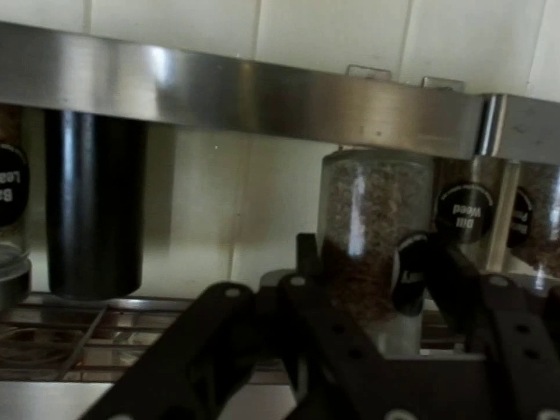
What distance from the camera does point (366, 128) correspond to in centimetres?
15.8

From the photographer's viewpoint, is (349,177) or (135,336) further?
(135,336)

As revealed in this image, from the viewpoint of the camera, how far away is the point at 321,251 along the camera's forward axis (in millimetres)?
164

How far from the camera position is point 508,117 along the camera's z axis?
0.541 ft

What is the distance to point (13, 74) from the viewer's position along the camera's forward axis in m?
0.137

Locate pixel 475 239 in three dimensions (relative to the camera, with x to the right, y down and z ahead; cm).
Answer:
(9.9, 1.5, 21.3)

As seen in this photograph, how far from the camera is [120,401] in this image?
0.082m

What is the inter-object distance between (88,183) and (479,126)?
0.155 m

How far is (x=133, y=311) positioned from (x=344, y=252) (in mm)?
142

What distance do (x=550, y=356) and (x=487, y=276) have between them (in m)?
0.042

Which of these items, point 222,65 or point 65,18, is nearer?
point 222,65

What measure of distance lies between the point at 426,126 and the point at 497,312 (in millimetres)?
83

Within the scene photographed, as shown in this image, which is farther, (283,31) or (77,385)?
(283,31)

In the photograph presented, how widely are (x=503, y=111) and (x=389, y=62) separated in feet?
0.303

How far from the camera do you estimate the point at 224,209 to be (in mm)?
244

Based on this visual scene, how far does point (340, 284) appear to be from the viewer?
15.5 centimetres

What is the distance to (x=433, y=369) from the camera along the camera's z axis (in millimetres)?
91

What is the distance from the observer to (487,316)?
0.327ft

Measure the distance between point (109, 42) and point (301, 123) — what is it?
2.67 inches

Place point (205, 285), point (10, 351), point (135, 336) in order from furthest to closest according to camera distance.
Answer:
point (205, 285)
point (135, 336)
point (10, 351)

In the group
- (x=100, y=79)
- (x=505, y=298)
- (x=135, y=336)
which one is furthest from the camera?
(x=135, y=336)

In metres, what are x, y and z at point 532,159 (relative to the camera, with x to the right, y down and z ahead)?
(0.103, -0.021, 0.171)

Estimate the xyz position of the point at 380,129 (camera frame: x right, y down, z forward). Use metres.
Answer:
(0.037, -0.030, 0.159)
